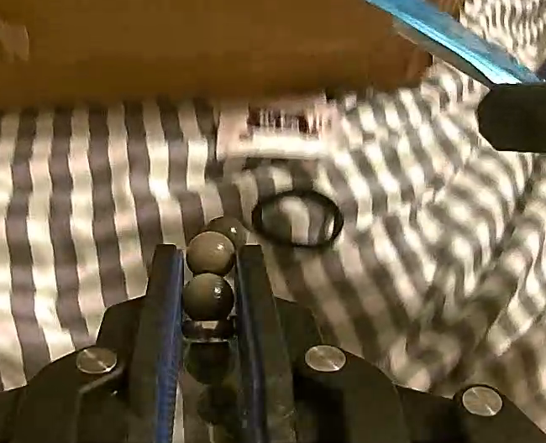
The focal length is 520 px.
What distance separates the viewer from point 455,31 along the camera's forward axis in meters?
0.143

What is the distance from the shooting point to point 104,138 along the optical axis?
24.2cm

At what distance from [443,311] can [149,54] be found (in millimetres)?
177

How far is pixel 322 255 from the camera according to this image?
8.94 inches

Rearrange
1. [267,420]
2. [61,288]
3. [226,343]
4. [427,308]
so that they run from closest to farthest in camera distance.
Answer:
[267,420] → [226,343] → [61,288] → [427,308]

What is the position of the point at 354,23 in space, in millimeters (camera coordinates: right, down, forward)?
(44, -100, 250)

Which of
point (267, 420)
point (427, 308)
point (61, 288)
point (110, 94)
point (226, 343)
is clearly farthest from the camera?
point (110, 94)

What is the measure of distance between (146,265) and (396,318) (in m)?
0.106

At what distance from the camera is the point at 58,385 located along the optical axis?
7.2cm

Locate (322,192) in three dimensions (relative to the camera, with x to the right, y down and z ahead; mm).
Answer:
(23, -13, 238)

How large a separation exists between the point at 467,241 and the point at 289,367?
7.29 inches

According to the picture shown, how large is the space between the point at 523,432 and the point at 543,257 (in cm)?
20.6

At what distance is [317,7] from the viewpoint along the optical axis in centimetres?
23.5

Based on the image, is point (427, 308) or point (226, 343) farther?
point (427, 308)

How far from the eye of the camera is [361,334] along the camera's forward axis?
0.686 feet

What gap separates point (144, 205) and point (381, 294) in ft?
0.358

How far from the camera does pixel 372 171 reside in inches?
10.15

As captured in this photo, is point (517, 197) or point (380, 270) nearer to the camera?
point (380, 270)

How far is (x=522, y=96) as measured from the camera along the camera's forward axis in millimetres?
124

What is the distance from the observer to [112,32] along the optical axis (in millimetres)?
210

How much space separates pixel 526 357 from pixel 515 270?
4.6 cm

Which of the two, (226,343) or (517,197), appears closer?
(226,343)

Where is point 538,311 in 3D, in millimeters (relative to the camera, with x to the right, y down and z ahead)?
(131, 49, 228)
